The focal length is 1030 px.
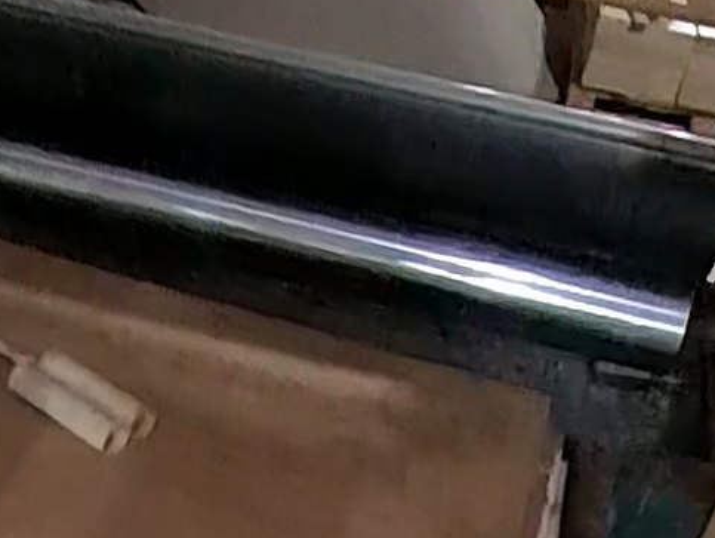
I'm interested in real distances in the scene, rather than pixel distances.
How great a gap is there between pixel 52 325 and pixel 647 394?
3.193ft

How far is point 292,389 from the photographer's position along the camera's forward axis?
4.603ft

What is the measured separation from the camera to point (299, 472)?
1.35 metres

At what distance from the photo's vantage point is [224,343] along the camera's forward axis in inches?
59.06

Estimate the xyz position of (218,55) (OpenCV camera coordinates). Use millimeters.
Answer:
(-247, -378, 1849)

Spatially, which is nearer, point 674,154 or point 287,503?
point 287,503

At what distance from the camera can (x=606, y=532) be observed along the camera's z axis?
1.58m

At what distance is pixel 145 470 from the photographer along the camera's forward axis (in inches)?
55.33

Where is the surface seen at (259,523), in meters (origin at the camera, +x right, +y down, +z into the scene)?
(-0.128, 0.332, 1.328)

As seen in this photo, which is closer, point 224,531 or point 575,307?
point 224,531

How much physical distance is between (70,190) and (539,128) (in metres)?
0.82

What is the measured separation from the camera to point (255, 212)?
177.0 centimetres

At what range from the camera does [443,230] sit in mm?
1758

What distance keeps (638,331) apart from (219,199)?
734 millimetres

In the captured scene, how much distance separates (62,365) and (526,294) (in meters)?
0.76

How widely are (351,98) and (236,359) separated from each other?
51.1cm

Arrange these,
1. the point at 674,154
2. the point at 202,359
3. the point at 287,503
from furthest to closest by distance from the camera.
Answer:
the point at 674,154, the point at 202,359, the point at 287,503

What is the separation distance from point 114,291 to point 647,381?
881mm

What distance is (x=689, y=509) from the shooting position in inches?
65.07

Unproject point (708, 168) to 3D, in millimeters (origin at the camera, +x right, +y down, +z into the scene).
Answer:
(566, -162, 1677)

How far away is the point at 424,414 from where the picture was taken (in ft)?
4.62

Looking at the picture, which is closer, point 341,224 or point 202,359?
point 202,359

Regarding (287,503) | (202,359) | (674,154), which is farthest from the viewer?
(674,154)
